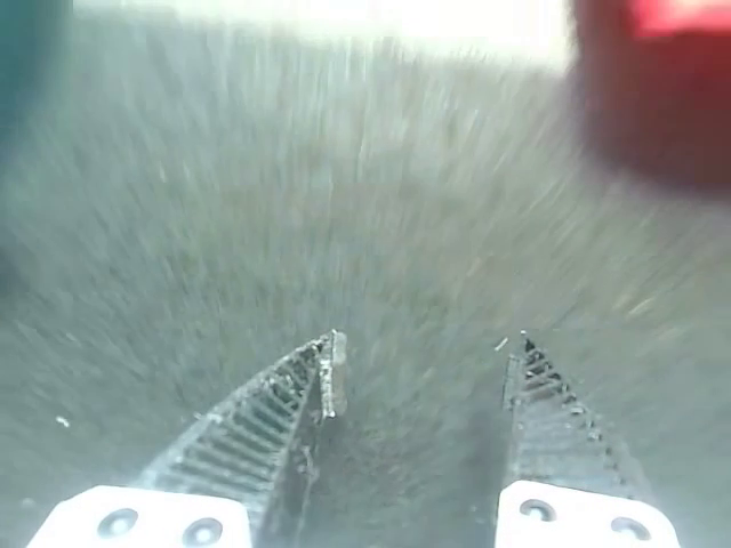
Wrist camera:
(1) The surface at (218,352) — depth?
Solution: Approx. 14.7cm
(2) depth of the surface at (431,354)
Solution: Approx. 15.3cm
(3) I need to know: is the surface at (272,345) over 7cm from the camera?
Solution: Yes
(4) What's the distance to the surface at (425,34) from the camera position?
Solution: Approx. 15.3cm
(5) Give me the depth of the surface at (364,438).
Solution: Approx. 15.1cm
